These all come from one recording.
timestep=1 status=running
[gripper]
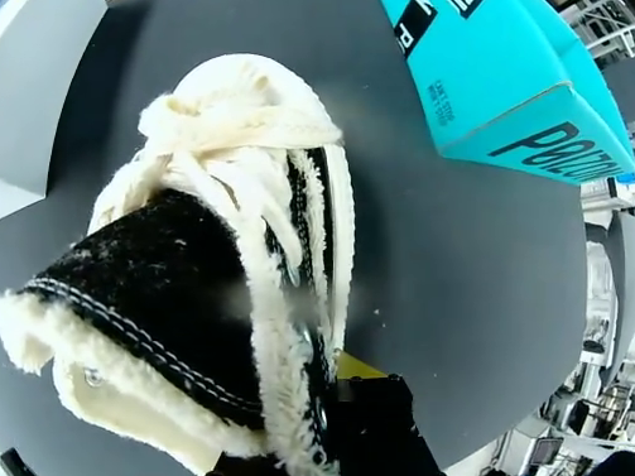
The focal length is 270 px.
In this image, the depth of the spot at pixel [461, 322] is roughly 22.4 cm.
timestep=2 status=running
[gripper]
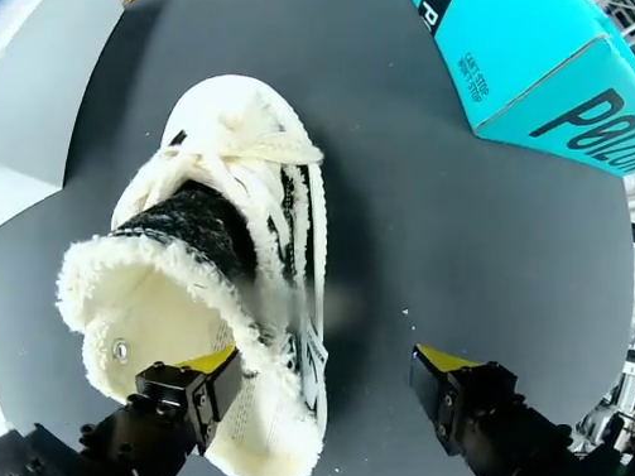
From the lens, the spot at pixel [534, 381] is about 16.9 cm away.
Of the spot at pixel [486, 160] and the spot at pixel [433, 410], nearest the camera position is the spot at pixel [433, 410].
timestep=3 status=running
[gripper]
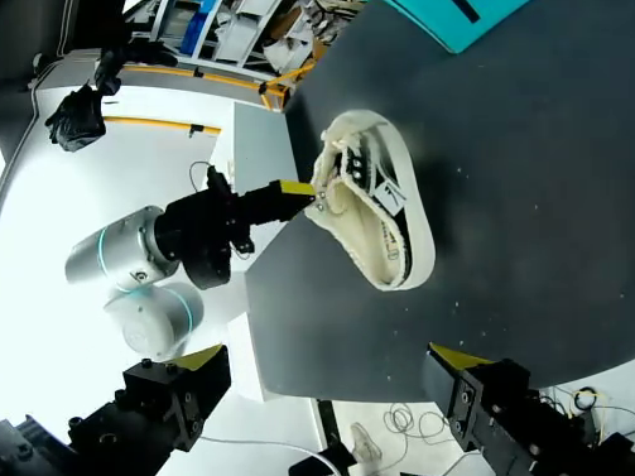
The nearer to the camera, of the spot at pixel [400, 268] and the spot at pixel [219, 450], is the spot at pixel [400, 268].
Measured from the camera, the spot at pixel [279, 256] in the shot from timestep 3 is 60.4 cm away.
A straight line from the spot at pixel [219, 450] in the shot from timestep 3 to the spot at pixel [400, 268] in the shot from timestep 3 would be 163.3 cm long.
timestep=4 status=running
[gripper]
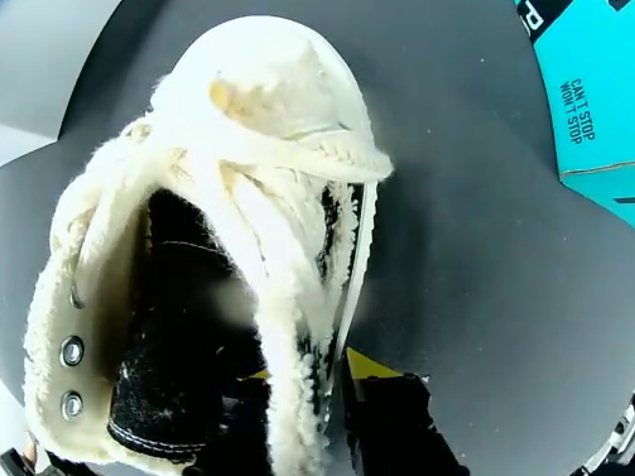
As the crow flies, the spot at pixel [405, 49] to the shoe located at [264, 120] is 12.0 cm.
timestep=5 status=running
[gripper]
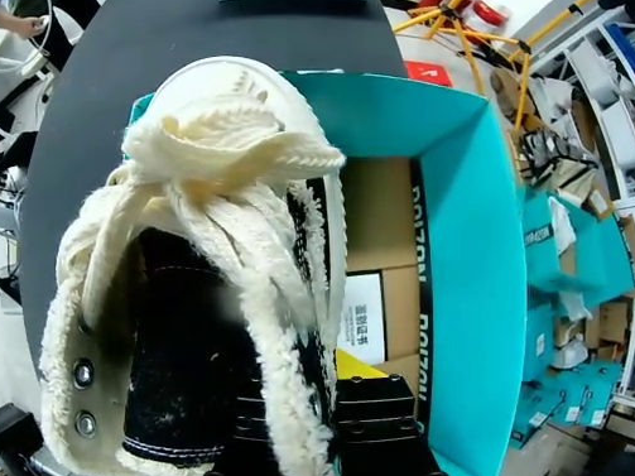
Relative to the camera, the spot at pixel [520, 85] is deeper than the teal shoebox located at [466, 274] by 107.5 cm.
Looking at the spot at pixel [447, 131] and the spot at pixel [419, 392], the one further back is the spot at pixel [419, 392].
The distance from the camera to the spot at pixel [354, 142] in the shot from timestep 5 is 26.9 cm.
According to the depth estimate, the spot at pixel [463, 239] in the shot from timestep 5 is 23.0 cm from the camera.
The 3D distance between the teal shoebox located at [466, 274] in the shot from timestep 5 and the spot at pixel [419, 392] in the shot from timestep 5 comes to 17.0 cm.
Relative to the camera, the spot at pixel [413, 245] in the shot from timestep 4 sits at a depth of 12.6 cm.
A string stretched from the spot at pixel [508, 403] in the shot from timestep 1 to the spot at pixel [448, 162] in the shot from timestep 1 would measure 32.3 cm.
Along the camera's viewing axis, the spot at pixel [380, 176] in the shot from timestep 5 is 31.5 cm out.
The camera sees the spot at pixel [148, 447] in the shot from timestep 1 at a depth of 14.7 cm.
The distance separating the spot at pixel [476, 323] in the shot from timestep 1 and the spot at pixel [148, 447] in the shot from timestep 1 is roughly 34.7 cm.
